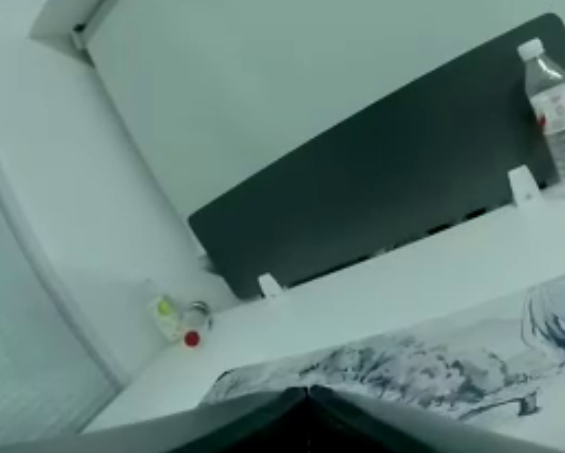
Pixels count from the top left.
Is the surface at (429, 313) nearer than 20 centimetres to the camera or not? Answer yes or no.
no
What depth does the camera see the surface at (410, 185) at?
52.5 centimetres
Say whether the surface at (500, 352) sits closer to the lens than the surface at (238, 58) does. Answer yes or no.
yes
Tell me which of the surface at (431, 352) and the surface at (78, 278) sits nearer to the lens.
the surface at (431, 352)
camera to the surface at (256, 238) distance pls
68.9 centimetres
